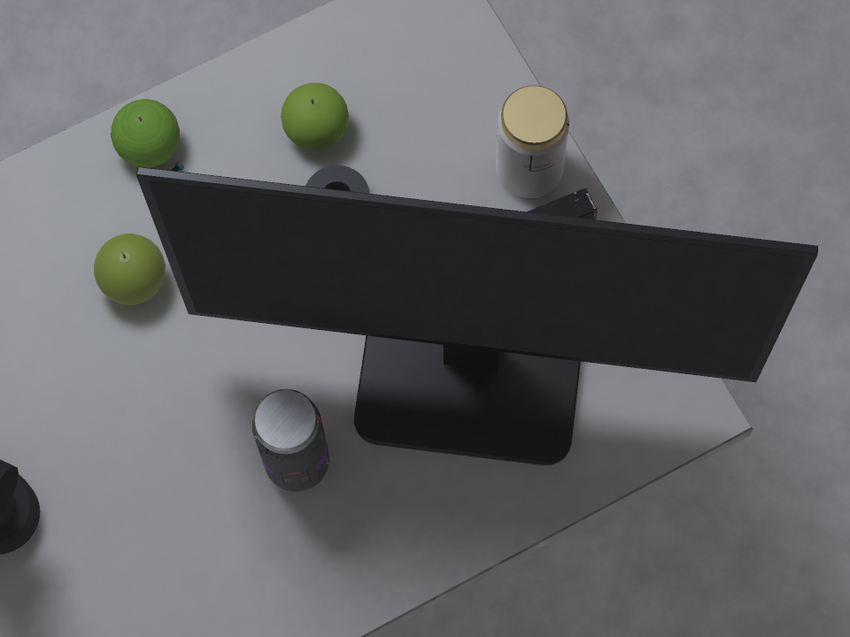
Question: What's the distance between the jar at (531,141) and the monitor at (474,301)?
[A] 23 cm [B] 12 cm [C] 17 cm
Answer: [A]

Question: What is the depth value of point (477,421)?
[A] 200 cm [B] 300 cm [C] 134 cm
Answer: [A]

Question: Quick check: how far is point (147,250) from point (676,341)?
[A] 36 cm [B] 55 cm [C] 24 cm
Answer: [B]

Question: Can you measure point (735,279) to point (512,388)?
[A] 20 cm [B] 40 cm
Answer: [B]

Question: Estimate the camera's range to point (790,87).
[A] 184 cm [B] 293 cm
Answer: [B]

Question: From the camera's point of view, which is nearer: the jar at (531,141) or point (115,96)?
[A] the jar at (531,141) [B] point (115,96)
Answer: [A]

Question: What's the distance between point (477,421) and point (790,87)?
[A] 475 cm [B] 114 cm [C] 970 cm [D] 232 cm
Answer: [B]

